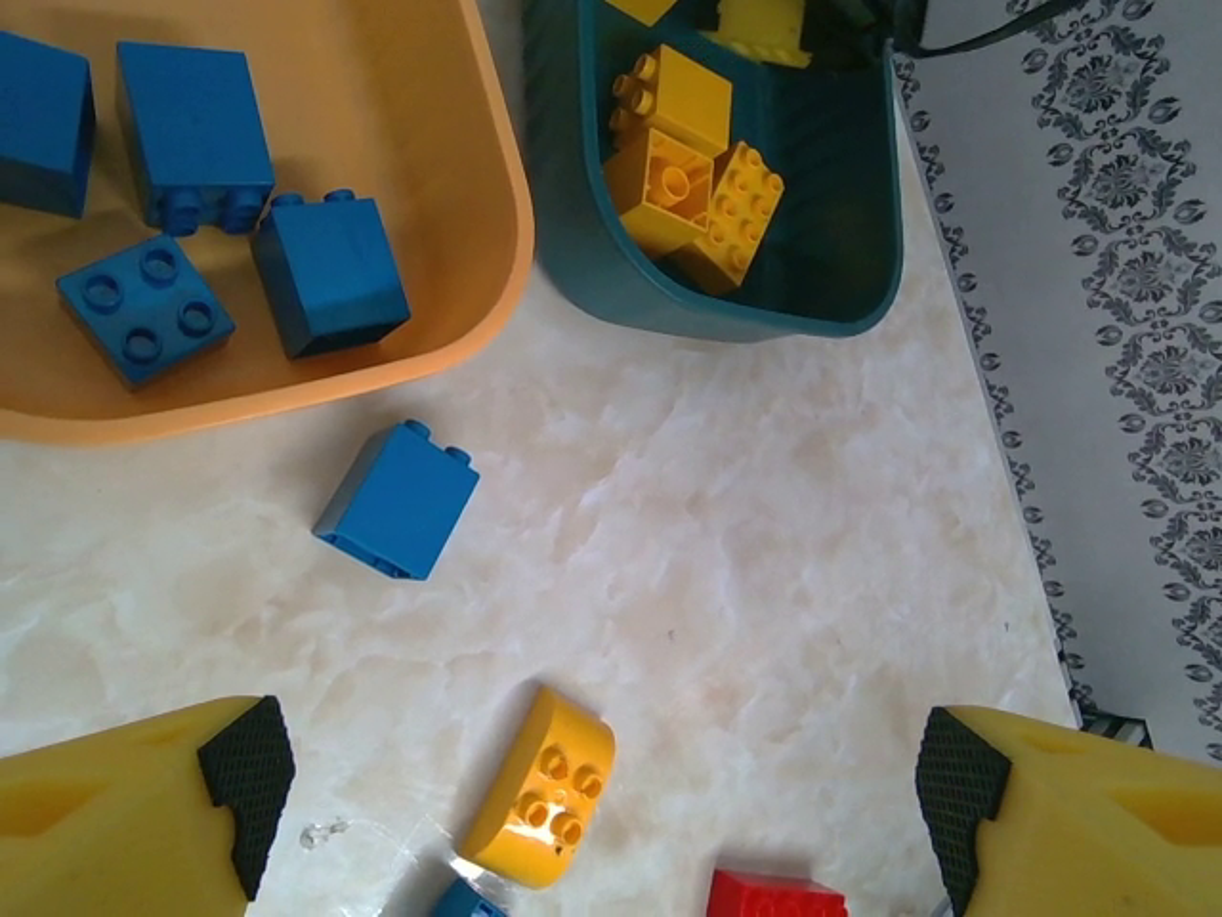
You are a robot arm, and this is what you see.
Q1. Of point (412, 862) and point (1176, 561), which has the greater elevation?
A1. Point (1176, 561) is higher.

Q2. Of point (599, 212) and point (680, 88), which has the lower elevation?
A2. Point (680, 88) is lower.

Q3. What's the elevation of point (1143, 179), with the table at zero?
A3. It's 8.3 centimetres up.

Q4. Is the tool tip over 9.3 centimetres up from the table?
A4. yes

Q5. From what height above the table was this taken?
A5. It's 25.5 centimetres up.

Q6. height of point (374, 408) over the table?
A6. It's 0.0 centimetres up.

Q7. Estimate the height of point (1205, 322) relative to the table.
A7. Its height is 9.4 centimetres.

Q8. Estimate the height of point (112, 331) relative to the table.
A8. It's 2.2 centimetres up.

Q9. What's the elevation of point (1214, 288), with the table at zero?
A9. Its height is 10.2 centimetres.

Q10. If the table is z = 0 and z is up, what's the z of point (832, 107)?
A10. Its height is 4.2 centimetres.

